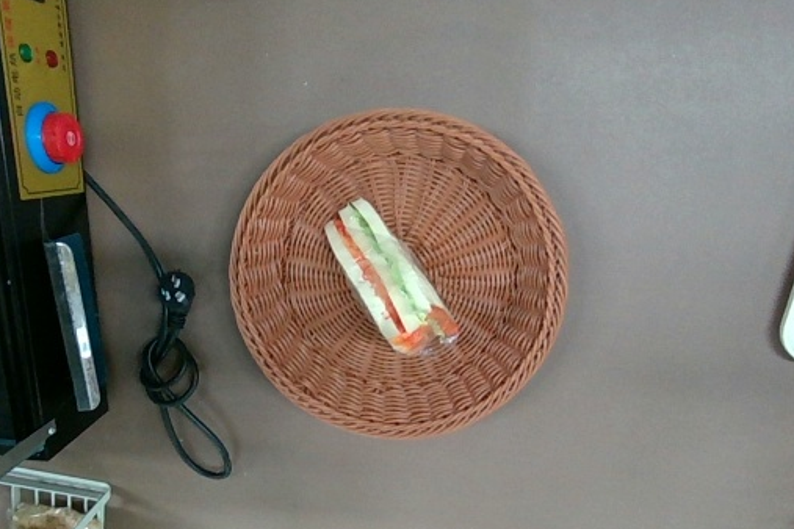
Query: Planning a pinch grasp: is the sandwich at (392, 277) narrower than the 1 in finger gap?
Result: No.
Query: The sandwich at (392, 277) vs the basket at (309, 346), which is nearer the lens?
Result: The sandwich.
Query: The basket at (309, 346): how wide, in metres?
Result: Around 0.294 m.
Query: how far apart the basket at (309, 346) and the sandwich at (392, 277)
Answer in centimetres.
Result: Around 14.4 cm.
